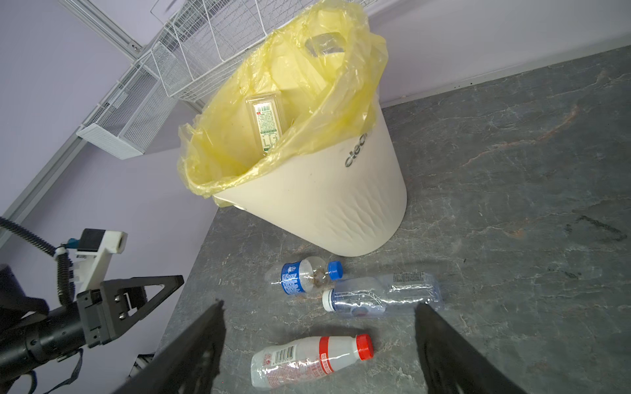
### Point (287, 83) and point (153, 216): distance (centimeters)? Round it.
59 centimeters

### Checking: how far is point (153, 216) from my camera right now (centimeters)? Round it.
68 centimeters

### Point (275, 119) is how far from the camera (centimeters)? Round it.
36 centimeters

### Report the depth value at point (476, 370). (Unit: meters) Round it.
0.06 meters

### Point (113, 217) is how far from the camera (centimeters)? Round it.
60 centimeters

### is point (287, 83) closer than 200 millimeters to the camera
Nope

